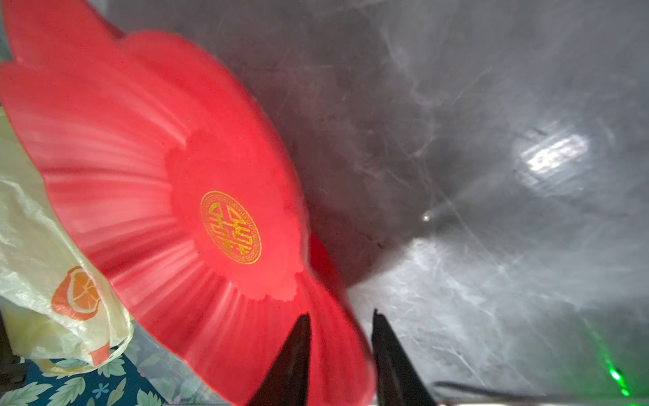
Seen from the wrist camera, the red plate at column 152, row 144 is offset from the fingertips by 12.2 cm to the left.
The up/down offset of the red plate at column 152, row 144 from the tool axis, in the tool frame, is 4.9 cm up.
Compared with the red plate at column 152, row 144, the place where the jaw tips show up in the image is lower.
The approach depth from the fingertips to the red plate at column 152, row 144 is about 8.8 cm.
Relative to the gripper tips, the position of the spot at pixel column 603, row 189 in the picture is higher.
